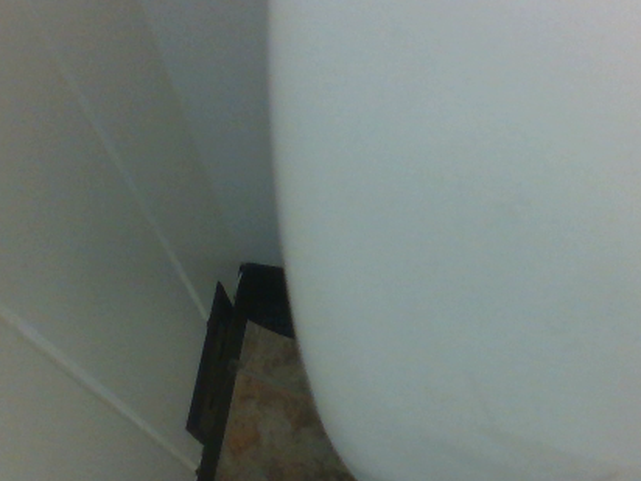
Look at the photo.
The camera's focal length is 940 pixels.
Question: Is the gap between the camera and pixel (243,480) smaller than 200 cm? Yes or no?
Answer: yes

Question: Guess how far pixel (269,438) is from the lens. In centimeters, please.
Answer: 107.1 cm

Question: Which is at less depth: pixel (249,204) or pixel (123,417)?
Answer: pixel (123,417)

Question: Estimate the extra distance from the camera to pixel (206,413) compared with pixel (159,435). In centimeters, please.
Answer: 16.7 cm

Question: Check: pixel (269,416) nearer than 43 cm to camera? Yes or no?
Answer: no

